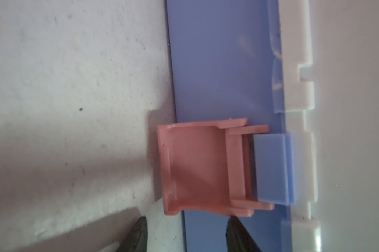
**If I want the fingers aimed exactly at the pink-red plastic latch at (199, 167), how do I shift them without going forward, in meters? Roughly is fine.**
0.01 metres to the right and 0.02 metres up.

